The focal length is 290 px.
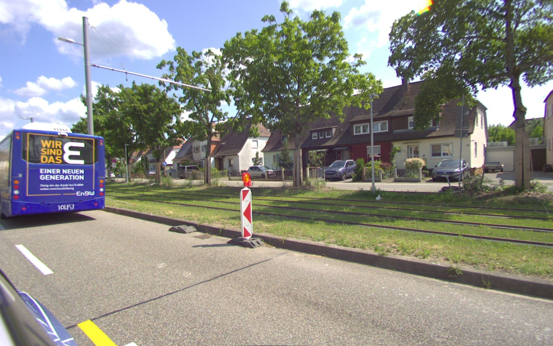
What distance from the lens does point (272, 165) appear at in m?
38.3

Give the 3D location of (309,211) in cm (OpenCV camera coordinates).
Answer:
(130, 134, 1015)

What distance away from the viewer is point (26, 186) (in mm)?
7950

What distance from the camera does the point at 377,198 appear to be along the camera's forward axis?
12.3m

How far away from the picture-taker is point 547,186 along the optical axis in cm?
1071

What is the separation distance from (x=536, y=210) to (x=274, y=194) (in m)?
11.2

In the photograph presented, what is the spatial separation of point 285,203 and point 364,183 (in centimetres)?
1201

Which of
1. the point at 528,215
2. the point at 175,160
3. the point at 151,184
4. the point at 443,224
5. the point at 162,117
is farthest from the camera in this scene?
the point at 175,160

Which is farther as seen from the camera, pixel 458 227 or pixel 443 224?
pixel 443 224

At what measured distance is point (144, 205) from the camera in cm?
1384

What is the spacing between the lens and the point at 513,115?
11242mm

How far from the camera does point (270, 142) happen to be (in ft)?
130

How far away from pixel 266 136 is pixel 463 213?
39.5 m

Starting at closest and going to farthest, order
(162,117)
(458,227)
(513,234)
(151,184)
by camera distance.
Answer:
(513,234) → (458,227) → (162,117) → (151,184)

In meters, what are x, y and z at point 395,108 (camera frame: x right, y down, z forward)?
(12.70, -6.33, 29.68)

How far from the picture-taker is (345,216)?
29.3 ft

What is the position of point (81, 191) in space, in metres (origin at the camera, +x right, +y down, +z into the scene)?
(-5.90, 0.57, 8.92)

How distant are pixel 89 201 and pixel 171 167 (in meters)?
54.2

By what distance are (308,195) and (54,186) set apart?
10.8m

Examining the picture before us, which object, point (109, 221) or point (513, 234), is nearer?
point (513, 234)

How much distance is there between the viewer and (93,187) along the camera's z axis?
9.15m

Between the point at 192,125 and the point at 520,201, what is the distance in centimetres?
2616
